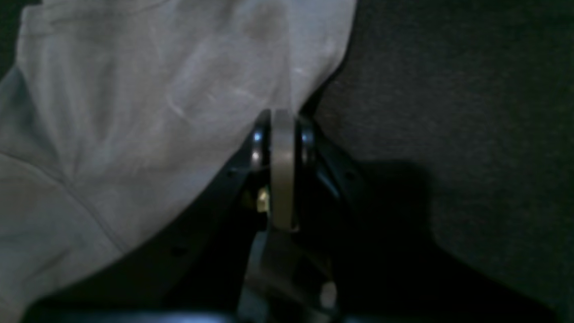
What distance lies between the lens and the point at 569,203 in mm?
102

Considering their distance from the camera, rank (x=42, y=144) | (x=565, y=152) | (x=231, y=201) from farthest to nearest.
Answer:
(x=42, y=144) → (x=565, y=152) → (x=231, y=201)

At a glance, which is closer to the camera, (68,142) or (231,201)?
(231,201)

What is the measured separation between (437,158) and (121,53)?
0.15 metres

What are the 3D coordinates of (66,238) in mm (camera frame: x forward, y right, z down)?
(142, -111, 39)

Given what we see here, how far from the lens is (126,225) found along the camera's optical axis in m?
0.13

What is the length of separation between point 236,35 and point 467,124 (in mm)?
102

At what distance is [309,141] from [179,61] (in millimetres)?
77

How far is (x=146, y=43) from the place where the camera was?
13.0 cm

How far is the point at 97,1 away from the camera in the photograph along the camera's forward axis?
5.19 inches

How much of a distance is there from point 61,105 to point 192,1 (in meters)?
0.08

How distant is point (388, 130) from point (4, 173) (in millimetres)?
191

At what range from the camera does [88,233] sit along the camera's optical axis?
0.456 ft

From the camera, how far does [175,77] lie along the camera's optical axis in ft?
0.42

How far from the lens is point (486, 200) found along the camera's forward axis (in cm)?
10.8

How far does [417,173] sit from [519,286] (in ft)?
0.19

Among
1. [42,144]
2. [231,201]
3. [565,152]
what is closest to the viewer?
[231,201]

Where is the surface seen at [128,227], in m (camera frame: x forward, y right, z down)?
(0.133, -0.075, 0.031)

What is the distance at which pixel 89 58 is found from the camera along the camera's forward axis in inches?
5.28

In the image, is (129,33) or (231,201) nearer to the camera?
(231,201)

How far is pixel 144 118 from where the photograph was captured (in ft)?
0.43

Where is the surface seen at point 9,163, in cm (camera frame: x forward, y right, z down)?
(14.2, -14.1, 0.1)
